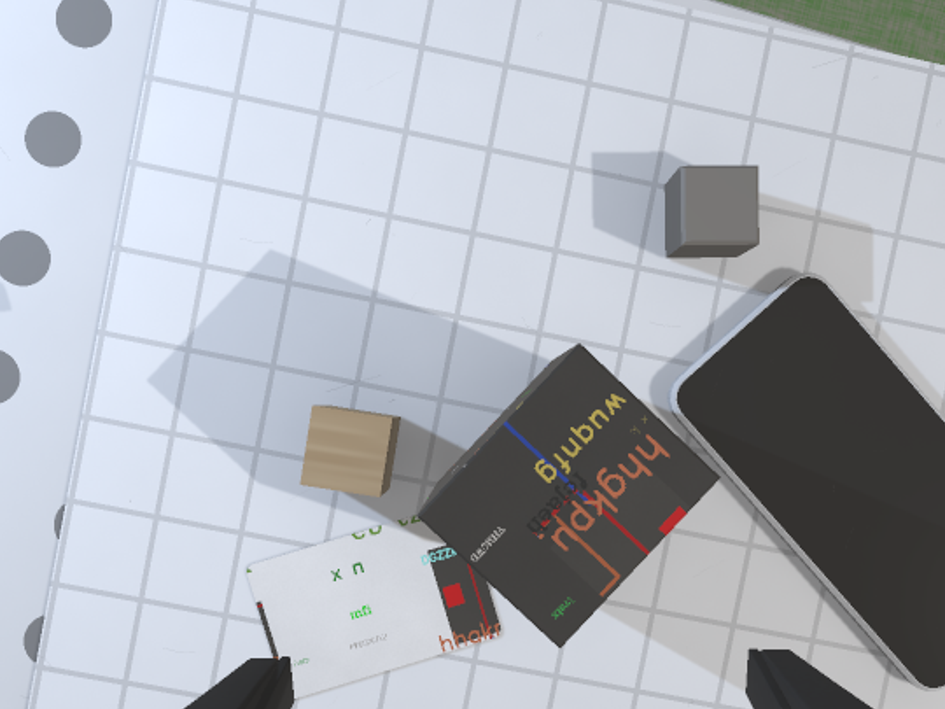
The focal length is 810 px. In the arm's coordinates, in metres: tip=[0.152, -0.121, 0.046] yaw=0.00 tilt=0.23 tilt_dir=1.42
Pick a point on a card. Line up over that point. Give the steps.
Card: pixel (370, 604)
Spot straight below the gripper: (506, 561)
Offset right in the picture ~ -0.050 m
Offset up in the picture ~ -0.034 m
Picture right, in the arm's axes = (cos(yaw), sin(yaw)) = (cos(0.00), sin(0.00)) = (1.000, 0.000)
Picture up, in the arm's axes = (-sin(yaw), cos(yaw)) = (0.000, 1.000)
Move = offset right * picture right + offset up * picture up = -0.050 * (1.000, 0.000) + (-0.034) * (0.000, 1.000) = (-0.050, -0.034) m
Goal = tip + move = (0.152, -0.121) + (-0.050, -0.034) = (0.102, -0.155) m
Distance to move = sqrt((-0.050)**2 + (-0.034)**2) = 0.060 m
Lined up to begin with (within 0.02 m)? 0.060 >= 0.02, so no
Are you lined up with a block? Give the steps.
Block: pixel (350, 450)
Spot straight below the gripper: (506, 561)
Offset right in the picture ~ -0.051 m
Offset up in the picture ~ 0.027 m
Picture right, in the arm's axes = (cos(yaw), sin(yaw)) = (cos(0.00), sin(0.00)) = (1.000, 0.000)
Picture up, in the arm's axes = (-sin(yaw), cos(yaw)) = (0.000, 1.000)
Move = offset right * picture right + offset up * picture up = -0.051 * (1.000, 0.000) + 0.027 * (0.000, 1.000) = (-0.051, 0.027) m
Goal = tip + move = (0.152, -0.121) + (-0.051, 0.027) = (0.101, -0.094) m
Distance to move = sqrt((-0.051)**2 + 0.027**2) = 0.058 m
Lined up (within 0.02 m)? 0.058 >= 0.02, so no
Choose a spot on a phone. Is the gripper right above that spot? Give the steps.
Phone: pixel (867, 482)
Spot straight below the gripper: (506, 561)
Offset right in the picture ~ 0.140 m
Offset up in the picture ~ 0.011 m
Picture right, in the arm's axes = (cos(yaw), sin(yaw)) = (cos(0.00), sin(0.00)) = (1.000, 0.000)
Picture up, in the arm's axes = (-sin(yaw), cos(yaw)) = (0.000, 1.000)
Move = offset right * picture right + offset up * picture up = 0.140 * (1.000, 0.000) + 0.011 * (0.000, 1.000) = (0.140, 0.011) m
Goal = tip + move = (0.152, -0.121) + (0.140, 0.011) = (0.292, -0.110) m
Distance to move = sqrt(0.140**2 + 0.011**2) = 0.140 m
Lined up (within 0.02 m)? 0.140 >= 0.02, so no
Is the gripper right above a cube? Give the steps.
Cube: pixel (711, 210)
Spot straight below the gripper: (506, 561)
Offset right in the picture ~ 0.075 m
Offset up in the picture ~ 0.108 m
Picture right, in the arm's axes = (cos(yaw), sin(yaw)) = (cos(0.00), sin(0.00)) = (1.000, 0.000)
Picture up, in the arm's axes = (-sin(yaw), cos(yaw)) = (0.000, 1.000)
Move = offset right * picture right + offset up * picture up = 0.075 * (1.000, 0.000) + 0.108 * (0.000, 1.000) = (0.075, 0.108) m
Goal = tip + move = (0.152, -0.121) + (0.075, 0.108) = (0.227, -0.013) m
Distance to move = sqrt(0.075**2 + 0.108**2) = 0.131 m
Lined up (within 0.02 m)? 0.131 >= 0.02, so no
